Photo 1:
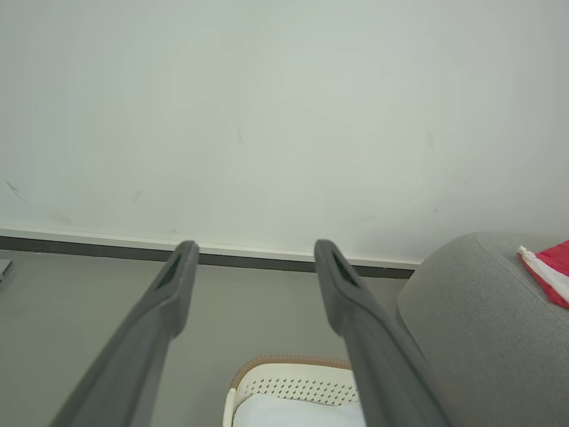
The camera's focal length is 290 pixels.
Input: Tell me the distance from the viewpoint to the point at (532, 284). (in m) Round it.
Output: 0.47
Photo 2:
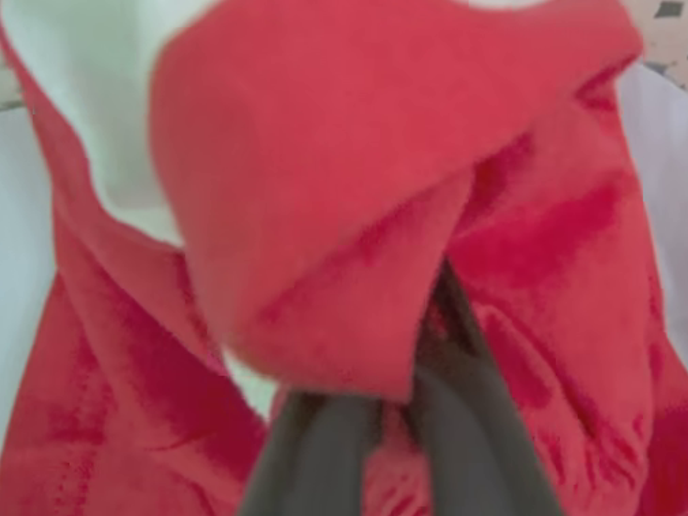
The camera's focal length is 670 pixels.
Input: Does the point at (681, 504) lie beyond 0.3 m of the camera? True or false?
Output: False
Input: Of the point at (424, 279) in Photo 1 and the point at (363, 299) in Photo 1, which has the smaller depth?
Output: point at (363, 299) in Photo 1
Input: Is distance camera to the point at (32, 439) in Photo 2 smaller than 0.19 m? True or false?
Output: True
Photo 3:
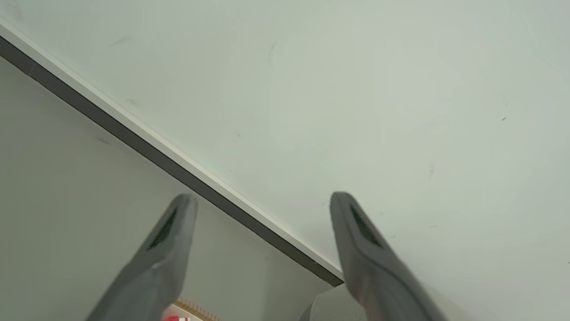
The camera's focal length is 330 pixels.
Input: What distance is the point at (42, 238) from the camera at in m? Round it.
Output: 0.47
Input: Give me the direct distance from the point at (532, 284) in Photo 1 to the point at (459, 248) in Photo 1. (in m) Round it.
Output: 0.13
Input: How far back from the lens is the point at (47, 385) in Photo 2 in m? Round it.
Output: 0.14
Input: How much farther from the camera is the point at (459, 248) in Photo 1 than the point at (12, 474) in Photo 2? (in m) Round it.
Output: 0.44
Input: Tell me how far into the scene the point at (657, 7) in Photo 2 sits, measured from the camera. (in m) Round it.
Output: 0.14
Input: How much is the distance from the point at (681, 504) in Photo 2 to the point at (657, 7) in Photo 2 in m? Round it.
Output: 0.10
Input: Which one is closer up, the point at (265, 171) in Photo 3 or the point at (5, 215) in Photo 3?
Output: point at (5, 215) in Photo 3
